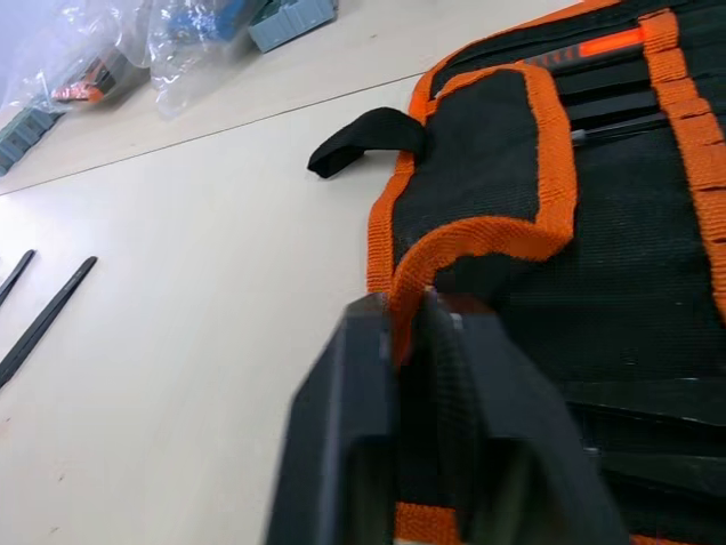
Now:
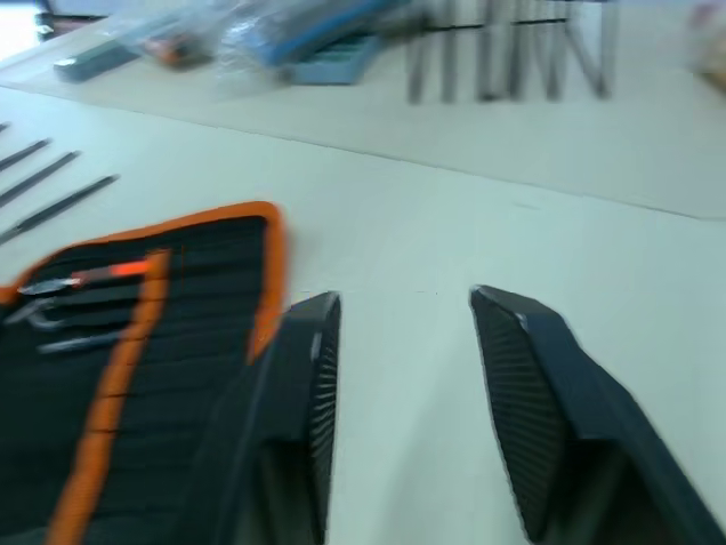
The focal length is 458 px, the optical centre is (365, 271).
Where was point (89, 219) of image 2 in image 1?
[84, 330]
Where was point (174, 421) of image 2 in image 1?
out of view
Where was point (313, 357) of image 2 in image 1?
on the gripper
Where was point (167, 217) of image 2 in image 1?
[190, 280]
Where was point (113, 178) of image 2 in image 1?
[92, 262]
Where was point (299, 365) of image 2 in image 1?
on the gripper
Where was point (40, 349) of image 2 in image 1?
out of view
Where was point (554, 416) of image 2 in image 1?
on the gripper
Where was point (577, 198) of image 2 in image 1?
out of view
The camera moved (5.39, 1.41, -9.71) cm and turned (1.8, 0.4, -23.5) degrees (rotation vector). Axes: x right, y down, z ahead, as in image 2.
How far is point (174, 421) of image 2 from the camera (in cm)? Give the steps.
Match in image 1: out of view, so can't triangulate
Depth: about 18.4 cm
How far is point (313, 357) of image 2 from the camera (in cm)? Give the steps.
Match in image 1: it moves with the camera, so can't triangulate
Depth: about 6.8 cm
